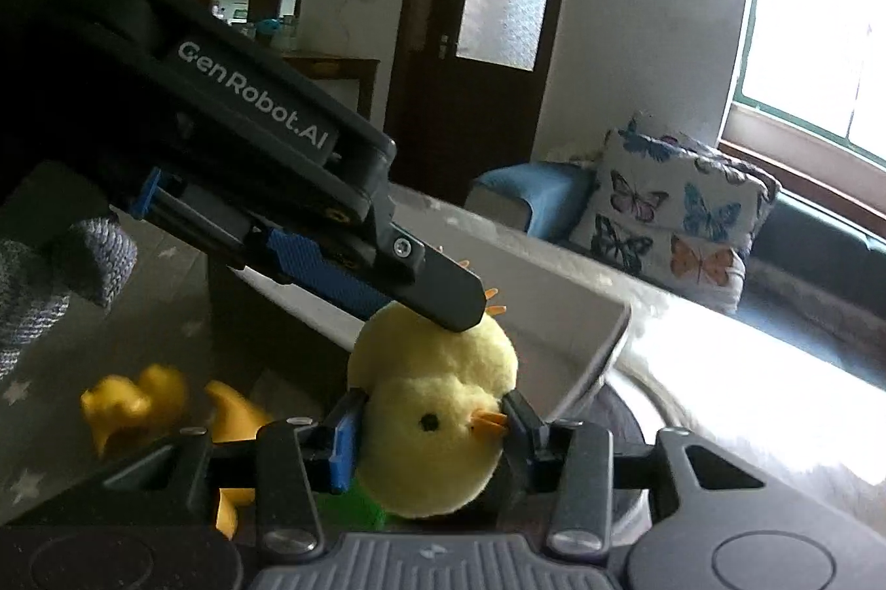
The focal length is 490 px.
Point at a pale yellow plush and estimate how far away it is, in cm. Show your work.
Pixel: (416, 371)
Edges: (414, 517), (438, 325)
Size in pixels = sqrt((438 - 414)^2 + (517 - 325)^2) = 193 px
Physical size: about 5.6 cm
Distance from the camera = focal length * physical size / size in pixels = 490 * 5.6 / 193 = 14.2 cm
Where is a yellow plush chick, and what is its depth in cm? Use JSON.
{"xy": [122, 409], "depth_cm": 23.6}
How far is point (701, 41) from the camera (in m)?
1.579
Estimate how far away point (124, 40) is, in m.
0.065
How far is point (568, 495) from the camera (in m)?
0.070
